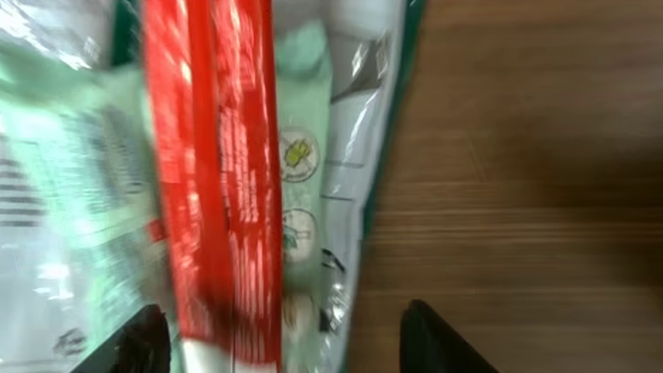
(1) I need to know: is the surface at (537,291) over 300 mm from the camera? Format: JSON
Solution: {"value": false}
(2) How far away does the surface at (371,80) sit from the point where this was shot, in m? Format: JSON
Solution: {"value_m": 0.136}
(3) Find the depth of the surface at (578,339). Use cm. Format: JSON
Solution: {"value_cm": 15.4}
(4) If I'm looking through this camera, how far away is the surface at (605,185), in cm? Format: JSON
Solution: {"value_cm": 14.5}
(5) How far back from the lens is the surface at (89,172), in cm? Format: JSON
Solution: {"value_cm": 10.4}
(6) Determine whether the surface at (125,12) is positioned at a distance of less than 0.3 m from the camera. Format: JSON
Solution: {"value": true}
